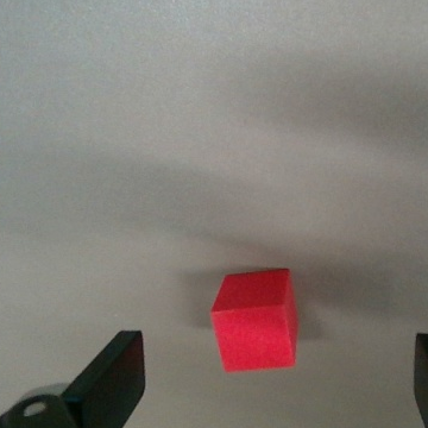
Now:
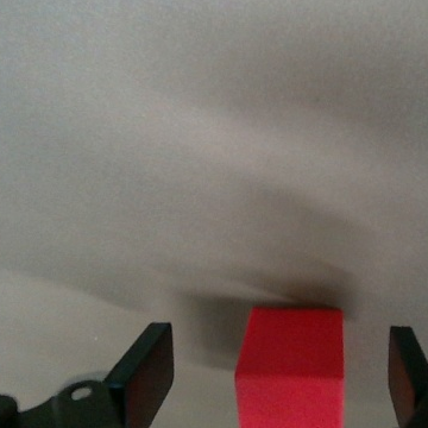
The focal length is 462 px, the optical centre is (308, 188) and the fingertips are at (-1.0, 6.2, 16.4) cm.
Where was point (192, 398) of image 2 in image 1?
[183, 355]
